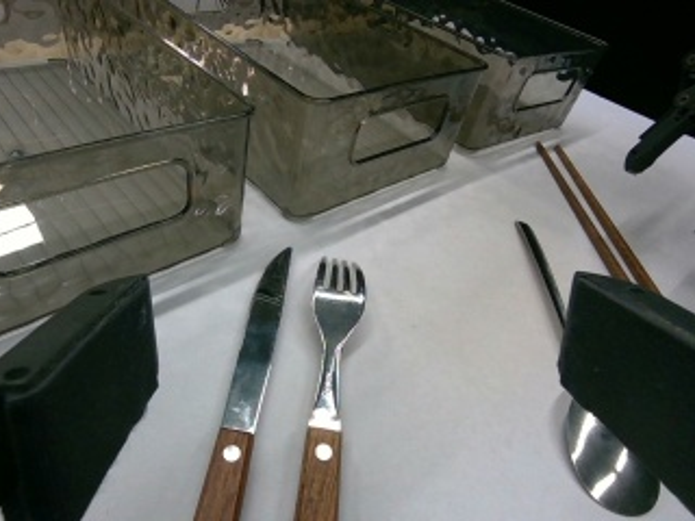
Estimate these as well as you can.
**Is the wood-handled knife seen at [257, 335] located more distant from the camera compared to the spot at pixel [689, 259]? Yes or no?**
No

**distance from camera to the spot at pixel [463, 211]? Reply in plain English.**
Relative to the camera, the spot at pixel [463, 211] sits at a depth of 322 mm.

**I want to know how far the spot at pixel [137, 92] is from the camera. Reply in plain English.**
Measured from the camera, the spot at pixel [137, 92] is 290 mm away.

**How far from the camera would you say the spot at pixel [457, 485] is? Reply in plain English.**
From the lens, the spot at pixel [457, 485] is about 181 mm away.

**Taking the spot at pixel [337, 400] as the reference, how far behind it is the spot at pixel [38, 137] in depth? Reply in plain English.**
The spot at pixel [38, 137] is farther from the camera than the spot at pixel [337, 400] by 95 mm.

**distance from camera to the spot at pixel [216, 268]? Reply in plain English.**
In this image, the depth of the spot at pixel [216, 268] is roughly 238 mm.

